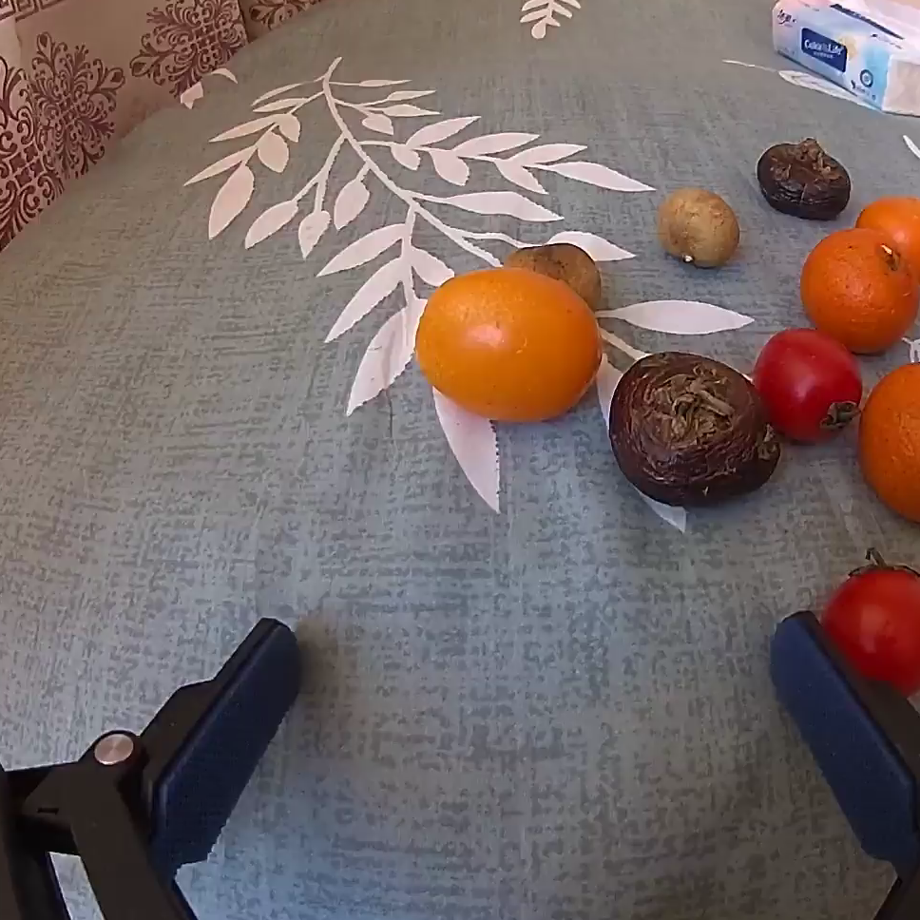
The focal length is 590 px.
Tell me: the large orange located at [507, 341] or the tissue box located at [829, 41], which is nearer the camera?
The large orange, I think.

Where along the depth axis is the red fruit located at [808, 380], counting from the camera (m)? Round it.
Roughly 0.13 m from the viewpoint.

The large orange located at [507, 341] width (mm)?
Something like 42 mm.

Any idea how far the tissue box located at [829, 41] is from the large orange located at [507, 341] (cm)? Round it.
roughly 37 cm

